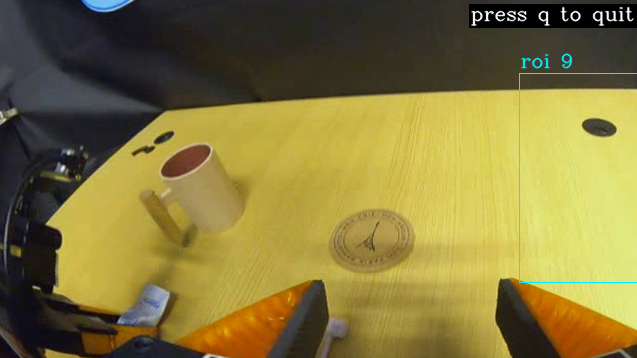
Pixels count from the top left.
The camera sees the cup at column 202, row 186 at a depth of 38.4 cm.
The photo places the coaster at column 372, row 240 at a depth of 34.7 cm.
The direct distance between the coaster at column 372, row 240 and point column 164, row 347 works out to 28.1 cm.
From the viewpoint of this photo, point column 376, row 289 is 29.8 cm away.
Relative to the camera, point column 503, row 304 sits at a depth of 12.5 cm.
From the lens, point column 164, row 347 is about 8.8 cm away.
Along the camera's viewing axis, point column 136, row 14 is 53.0 cm out.
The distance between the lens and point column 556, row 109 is 42.6 cm.
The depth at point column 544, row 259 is 25.8 cm.
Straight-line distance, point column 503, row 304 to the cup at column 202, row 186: 34.1 cm.
